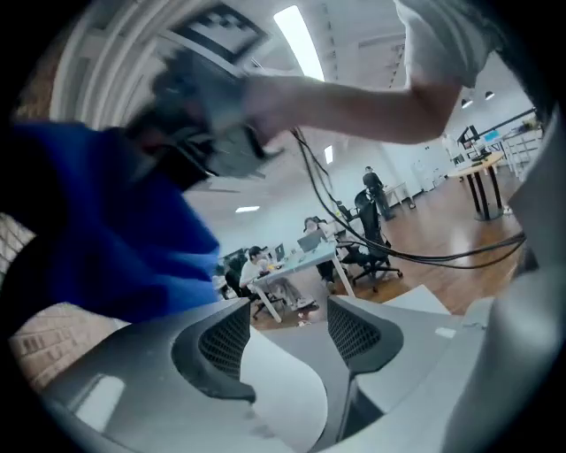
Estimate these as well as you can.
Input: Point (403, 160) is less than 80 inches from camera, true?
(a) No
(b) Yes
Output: a
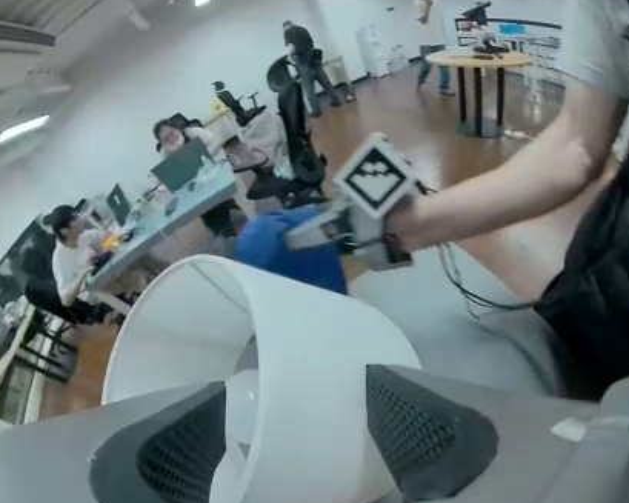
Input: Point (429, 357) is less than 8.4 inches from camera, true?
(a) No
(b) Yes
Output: a
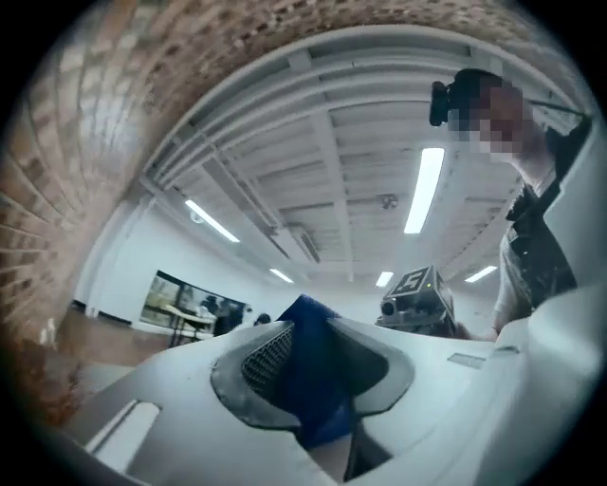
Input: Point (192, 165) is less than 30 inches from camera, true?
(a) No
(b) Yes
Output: a
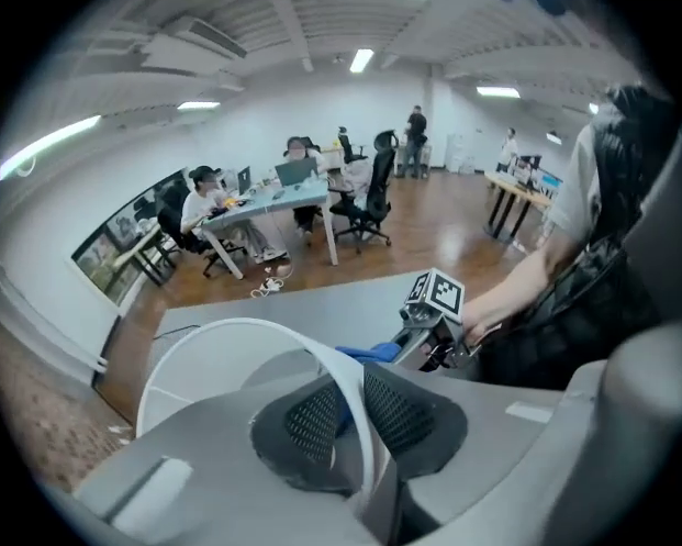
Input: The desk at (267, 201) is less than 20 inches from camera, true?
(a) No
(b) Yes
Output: a
